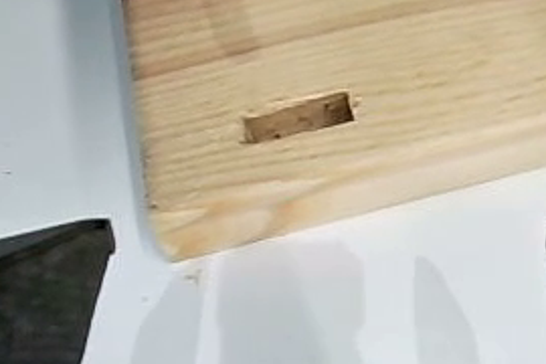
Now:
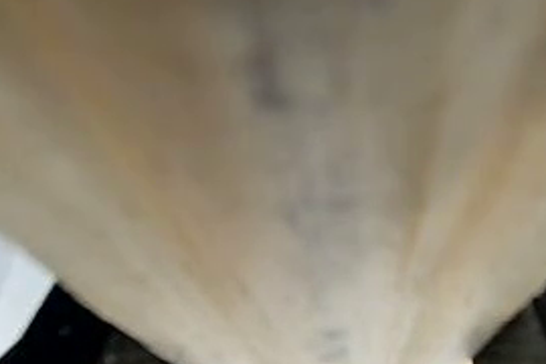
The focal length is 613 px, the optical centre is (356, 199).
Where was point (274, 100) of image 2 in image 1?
out of view
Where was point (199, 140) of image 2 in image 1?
out of view
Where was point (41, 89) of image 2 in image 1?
out of view
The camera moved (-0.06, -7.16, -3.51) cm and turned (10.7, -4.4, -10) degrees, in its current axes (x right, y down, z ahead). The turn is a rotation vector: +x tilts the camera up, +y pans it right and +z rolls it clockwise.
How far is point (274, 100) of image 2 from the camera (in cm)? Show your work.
Match in image 1: out of view, so can't triangulate
Depth ≈ 4.7 cm
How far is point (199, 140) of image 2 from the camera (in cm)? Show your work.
Match in image 1: out of view, so can't triangulate
Depth ≈ 5.0 cm
